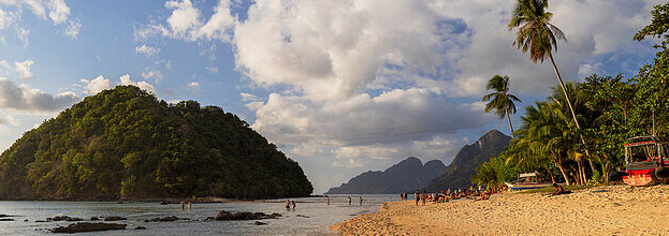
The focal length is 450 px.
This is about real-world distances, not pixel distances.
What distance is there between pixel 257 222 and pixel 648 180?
88.5 ft

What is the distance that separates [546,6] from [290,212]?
33.7 m

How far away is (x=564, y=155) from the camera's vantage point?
49.2m

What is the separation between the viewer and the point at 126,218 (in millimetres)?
46127

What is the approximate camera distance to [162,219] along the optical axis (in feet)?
137

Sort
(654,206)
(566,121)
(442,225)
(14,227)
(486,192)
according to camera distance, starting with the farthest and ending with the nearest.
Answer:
(486,192)
(566,121)
(14,227)
(442,225)
(654,206)

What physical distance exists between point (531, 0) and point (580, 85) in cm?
1253

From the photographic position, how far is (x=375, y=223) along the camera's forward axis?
28239mm

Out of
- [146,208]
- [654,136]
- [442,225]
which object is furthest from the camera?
[146,208]

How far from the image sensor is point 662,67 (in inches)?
1085

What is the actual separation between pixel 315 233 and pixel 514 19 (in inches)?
1063

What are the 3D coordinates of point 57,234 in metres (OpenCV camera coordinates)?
(-18.75, 7.84, 28.72)

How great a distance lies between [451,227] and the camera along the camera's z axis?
21556 mm

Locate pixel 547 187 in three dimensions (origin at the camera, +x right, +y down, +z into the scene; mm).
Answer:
(18174, 6079, 40069)

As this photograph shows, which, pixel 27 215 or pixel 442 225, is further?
pixel 27 215

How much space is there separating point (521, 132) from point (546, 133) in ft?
45.2

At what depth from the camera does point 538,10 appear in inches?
1566

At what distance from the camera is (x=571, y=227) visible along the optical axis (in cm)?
1528

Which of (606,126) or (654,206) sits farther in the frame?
(606,126)

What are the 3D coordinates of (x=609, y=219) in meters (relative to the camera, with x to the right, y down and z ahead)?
(9.22, 3.47, 15.77)

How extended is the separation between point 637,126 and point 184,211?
51.8 meters

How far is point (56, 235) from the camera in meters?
28.0

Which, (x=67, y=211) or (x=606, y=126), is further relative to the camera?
(x=67, y=211)
